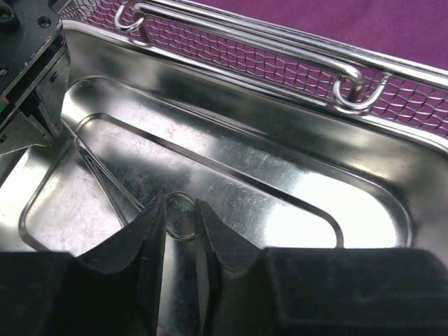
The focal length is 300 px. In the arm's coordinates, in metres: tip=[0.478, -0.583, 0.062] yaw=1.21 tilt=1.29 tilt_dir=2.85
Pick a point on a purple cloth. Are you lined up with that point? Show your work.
Purple cloth: pixel (422, 31)
Where the gripper would land if lowered vertically: (188, 217)
Offset right in the image ~ 0.146 m
Offset up in the image ~ 0.106 m
Image right, in the arm's axes = (cos(yaw), sin(yaw)) = (cos(1.21), sin(1.21)) = (0.353, 0.936)
Image up, in the arm's axes = (-sin(yaw), cos(yaw)) = (-0.936, 0.353)
Move = offset right * image right + offset up * image up = 0.146 * (0.353, 0.936) + 0.106 * (-0.936, 0.353) = (-0.048, 0.174) m
Goal = tip + move = (0.478, -0.583) + (-0.048, 0.174) = (0.430, -0.409) m
Distance to move = sqrt((-0.048)**2 + 0.174**2) = 0.180 m
Lined up (within 0.02 m)? 0.180 >= 0.02, so no
